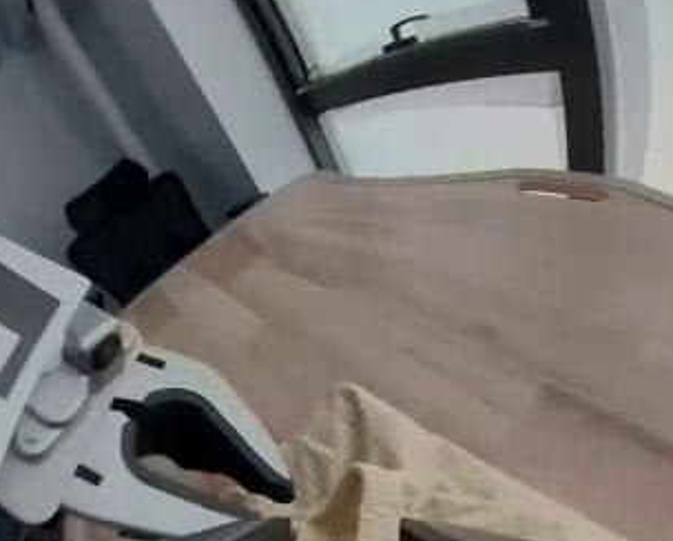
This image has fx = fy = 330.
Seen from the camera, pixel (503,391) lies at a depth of 21cm.
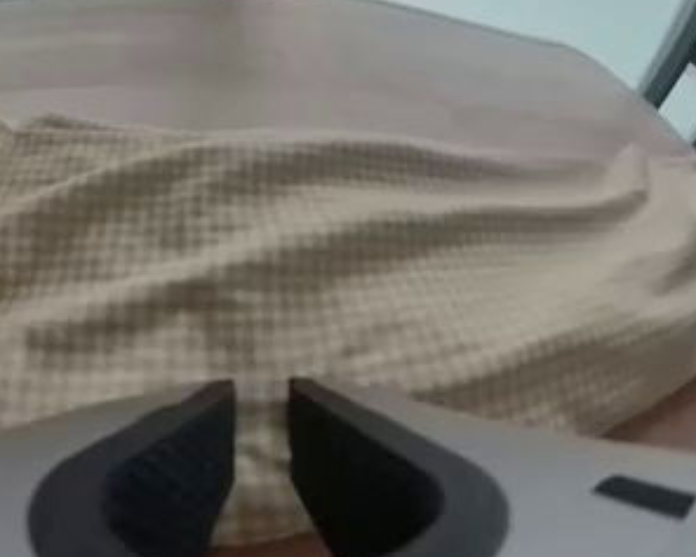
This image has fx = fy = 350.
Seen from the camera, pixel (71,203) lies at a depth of 12cm.
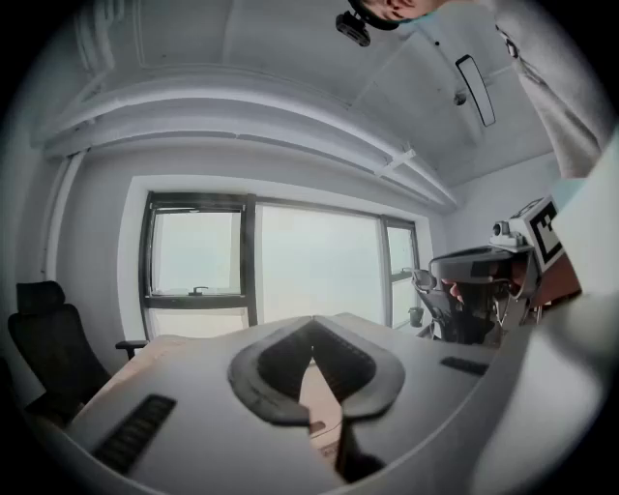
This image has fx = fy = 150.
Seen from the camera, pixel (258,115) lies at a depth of 67cm.
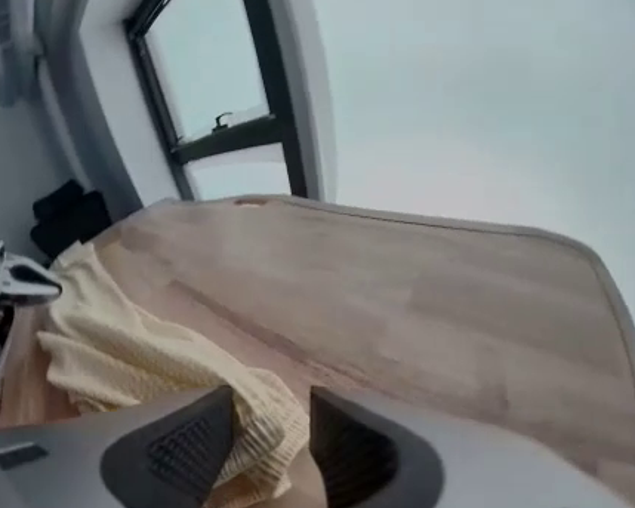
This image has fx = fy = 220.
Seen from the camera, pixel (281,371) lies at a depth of 17cm.
